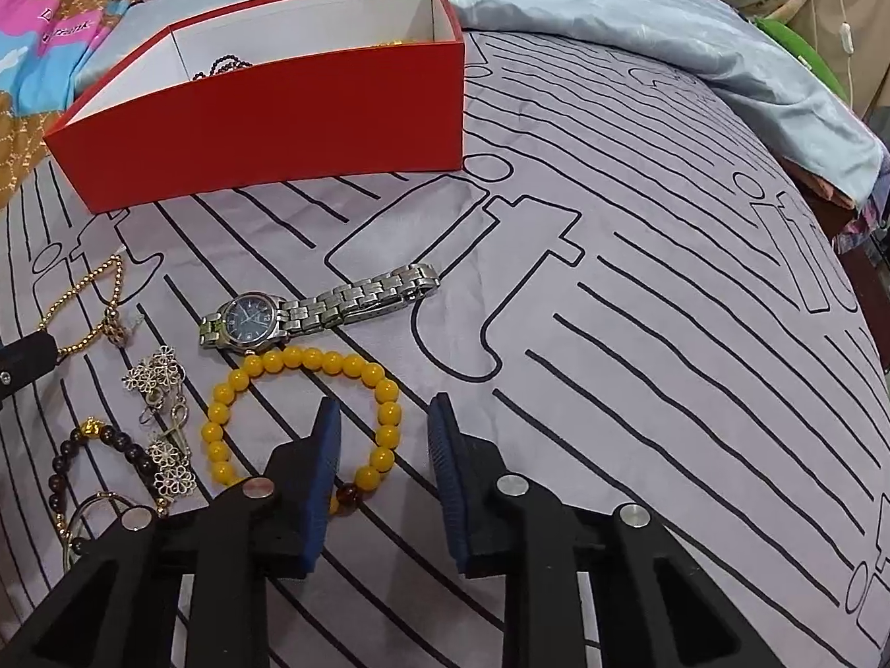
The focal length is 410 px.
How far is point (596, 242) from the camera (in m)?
0.155
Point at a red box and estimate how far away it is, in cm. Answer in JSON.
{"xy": [330, 99], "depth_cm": 15.4}
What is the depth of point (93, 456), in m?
0.125
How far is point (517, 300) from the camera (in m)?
0.145
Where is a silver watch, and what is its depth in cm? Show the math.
Pixel: (253, 322)
Edge pixels: (199, 331), (435, 290)
Size in pixels = √((435 − 199)² + (331 − 290)²) = 240 px
Real size ≈ 9.1 cm
Distance from the camera = focal length × real size ÷ size in pixels = 410 × 9.1 ÷ 240 = 15.5 cm
